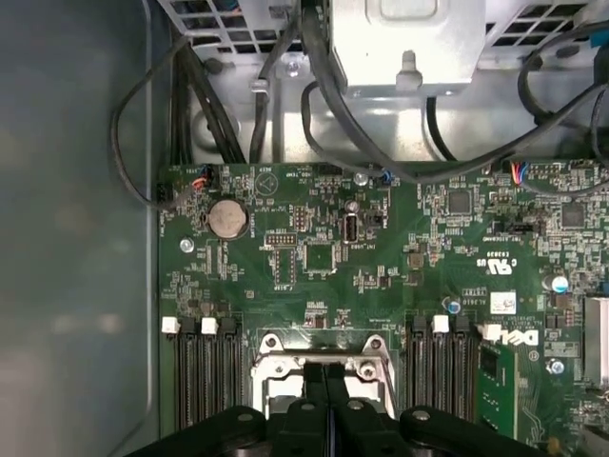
**depth from camera for point (422,268)**
199 millimetres

**Say the depth of point (275,387).**
197 millimetres

**I need the depth offset of point (598,229) relative to point (76,51), please.**
50 millimetres

**What's the distance from my viewpoint to point (427,188)?**
199 millimetres

**distance from point (598,229) to point (274,248)?**
169 millimetres

